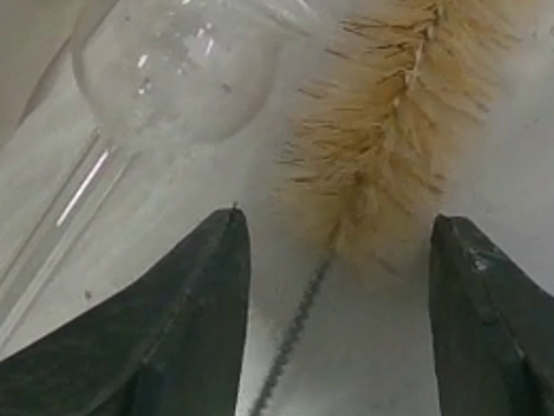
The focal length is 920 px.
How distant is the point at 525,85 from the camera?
0.14 meters

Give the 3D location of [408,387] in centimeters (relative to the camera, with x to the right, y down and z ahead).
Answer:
(2.2, 3.0, 15.6)

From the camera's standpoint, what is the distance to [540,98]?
143 millimetres

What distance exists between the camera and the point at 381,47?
0.487ft

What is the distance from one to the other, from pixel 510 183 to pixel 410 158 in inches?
0.65

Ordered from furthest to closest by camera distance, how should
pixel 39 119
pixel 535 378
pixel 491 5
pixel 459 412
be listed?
pixel 39 119 > pixel 491 5 > pixel 459 412 > pixel 535 378

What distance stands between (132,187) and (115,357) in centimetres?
7.5

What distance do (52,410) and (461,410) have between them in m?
0.05

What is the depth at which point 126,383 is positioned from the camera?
0.08 meters

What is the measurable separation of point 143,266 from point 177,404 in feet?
0.25

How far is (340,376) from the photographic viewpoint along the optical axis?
158mm

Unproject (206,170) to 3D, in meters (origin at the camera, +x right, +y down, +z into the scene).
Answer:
(-0.012, -0.007, 0.159)

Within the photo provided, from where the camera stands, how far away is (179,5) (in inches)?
6.10

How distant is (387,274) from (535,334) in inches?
2.41

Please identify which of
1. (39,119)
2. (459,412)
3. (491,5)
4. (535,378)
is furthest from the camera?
(39,119)

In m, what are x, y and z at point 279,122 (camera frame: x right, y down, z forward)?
(0.001, -0.015, 0.154)

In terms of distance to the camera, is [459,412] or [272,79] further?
[272,79]

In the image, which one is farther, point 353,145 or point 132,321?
point 353,145

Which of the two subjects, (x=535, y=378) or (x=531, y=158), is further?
(x=531, y=158)

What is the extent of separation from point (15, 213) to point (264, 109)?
4.9cm

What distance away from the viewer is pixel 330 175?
6.04 inches

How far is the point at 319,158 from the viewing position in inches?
6.05

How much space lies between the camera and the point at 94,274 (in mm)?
167
